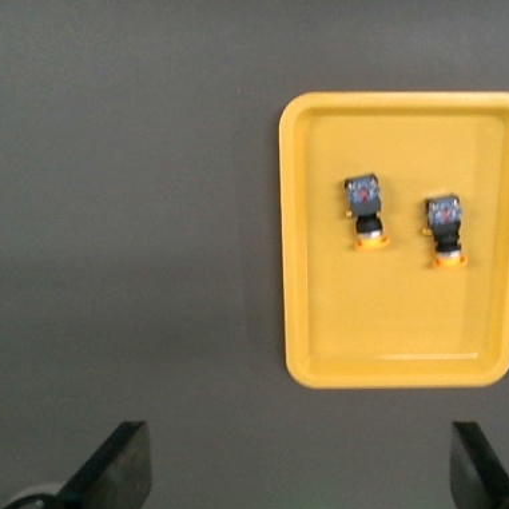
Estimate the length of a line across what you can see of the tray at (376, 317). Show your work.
Physical size ~ 33.5 cm
Opposite edges: (407, 92), (407, 386)
Size in pixels = 386 - 92 = 294 px
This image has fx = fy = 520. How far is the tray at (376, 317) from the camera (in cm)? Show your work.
Depth = focal length * physical size / size in pixels = 520 * 33.5 / 294 = 59.3 cm
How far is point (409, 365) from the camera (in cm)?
62.8
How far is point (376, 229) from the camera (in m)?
0.558
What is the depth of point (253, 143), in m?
0.563
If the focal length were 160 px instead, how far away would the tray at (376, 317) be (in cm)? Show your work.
Depth = focal length * physical size / size in pixels = 160 * 33.5 / 294 = 18.2 cm
